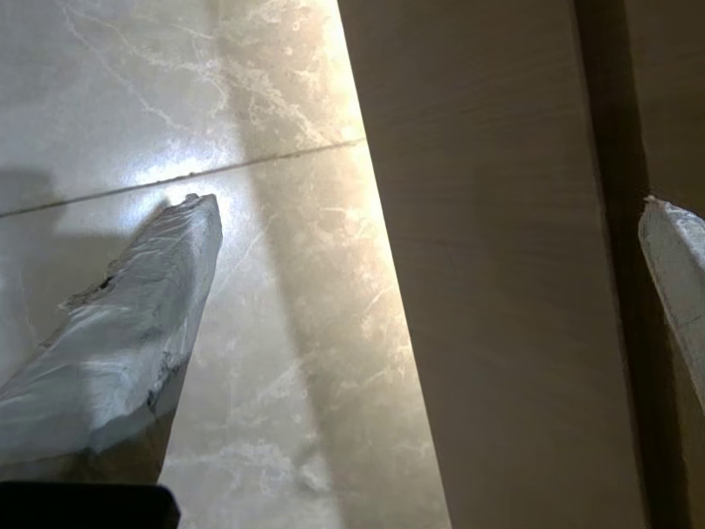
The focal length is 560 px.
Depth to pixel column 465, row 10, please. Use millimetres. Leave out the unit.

334

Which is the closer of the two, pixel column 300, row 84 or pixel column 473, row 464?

pixel column 473, row 464

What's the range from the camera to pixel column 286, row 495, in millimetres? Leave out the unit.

726

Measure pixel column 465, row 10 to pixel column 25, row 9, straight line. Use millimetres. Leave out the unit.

483

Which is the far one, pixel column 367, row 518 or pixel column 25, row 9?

pixel column 367, row 518

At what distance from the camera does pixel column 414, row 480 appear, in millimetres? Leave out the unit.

795

